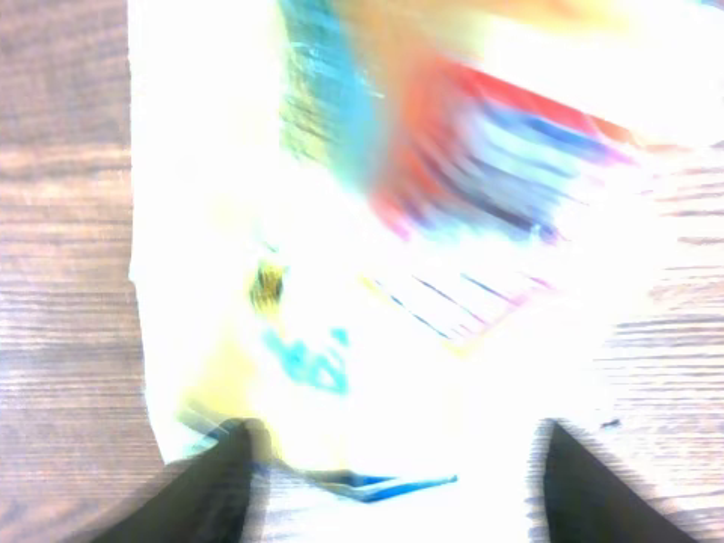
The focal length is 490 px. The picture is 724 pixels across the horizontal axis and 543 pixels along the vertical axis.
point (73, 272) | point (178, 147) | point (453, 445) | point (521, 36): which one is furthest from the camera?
point (453, 445)

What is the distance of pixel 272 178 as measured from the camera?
0.15 meters

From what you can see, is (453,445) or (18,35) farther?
(453,445)

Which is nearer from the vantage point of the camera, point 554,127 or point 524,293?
point 554,127

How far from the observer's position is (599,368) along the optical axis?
17.9 cm

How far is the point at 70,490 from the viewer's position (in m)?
0.24

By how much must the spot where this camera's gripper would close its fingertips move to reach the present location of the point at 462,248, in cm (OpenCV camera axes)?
(2.7, -4.1, 6.0)

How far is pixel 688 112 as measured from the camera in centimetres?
13.3

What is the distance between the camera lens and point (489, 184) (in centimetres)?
14.5

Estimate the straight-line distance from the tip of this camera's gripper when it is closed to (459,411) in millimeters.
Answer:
105

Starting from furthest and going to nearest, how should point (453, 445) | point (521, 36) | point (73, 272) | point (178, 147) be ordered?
point (453, 445) → point (73, 272) → point (178, 147) → point (521, 36)

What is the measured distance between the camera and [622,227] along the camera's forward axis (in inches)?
5.87

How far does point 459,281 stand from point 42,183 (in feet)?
0.45

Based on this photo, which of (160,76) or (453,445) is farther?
(453,445)

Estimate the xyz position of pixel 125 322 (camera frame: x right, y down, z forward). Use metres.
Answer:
(-0.086, 0.019, 0.184)

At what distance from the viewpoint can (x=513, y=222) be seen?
0.492 ft

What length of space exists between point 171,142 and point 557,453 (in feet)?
0.43

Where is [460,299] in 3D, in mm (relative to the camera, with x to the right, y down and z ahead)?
(33, 9, 164)

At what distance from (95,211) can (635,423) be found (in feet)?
0.70

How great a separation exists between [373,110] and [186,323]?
99 millimetres

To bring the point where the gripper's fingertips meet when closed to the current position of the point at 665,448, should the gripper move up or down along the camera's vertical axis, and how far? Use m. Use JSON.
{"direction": "down", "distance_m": 0.041}

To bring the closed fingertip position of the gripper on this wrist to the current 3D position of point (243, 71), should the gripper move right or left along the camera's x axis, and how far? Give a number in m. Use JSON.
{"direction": "left", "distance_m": 0.037}

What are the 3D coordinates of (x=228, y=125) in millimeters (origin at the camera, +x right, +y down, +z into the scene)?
(-38, -42, 143)

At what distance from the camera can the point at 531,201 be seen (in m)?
0.15

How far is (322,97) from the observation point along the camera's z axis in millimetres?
137

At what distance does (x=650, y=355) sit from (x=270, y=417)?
0.490ft

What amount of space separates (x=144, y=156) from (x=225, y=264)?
0.134 feet
